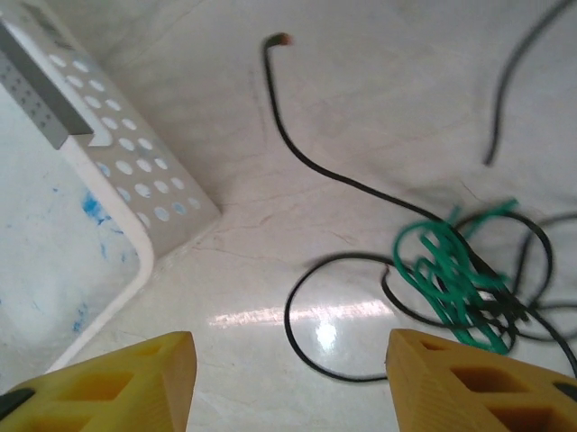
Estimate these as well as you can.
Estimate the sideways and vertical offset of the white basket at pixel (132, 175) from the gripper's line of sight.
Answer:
75 mm left, then 16 mm up
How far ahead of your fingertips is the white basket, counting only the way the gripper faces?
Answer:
about 93 mm
